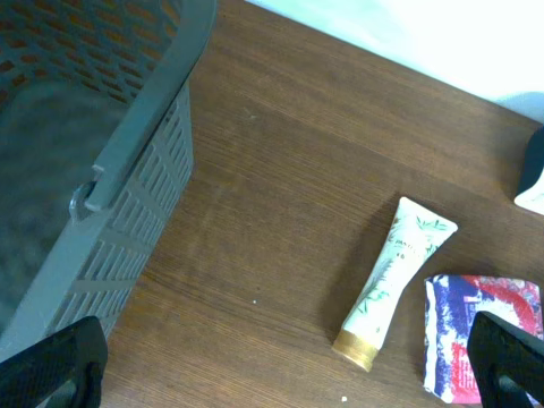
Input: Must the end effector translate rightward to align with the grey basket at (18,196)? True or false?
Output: False.
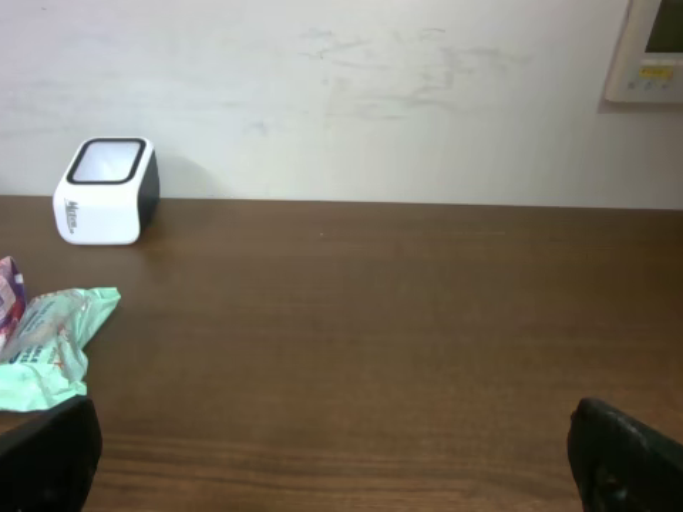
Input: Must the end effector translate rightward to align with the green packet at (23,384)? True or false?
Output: False.
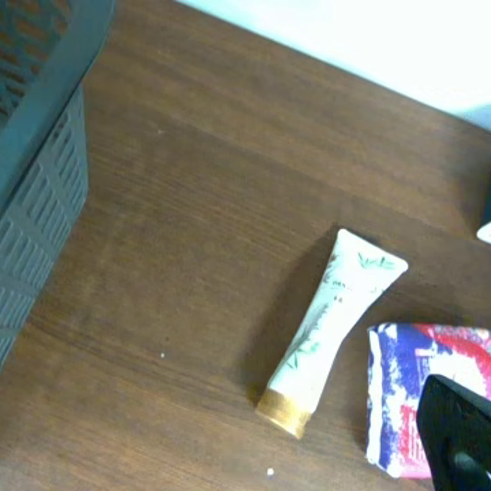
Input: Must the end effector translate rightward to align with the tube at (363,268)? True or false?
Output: True.
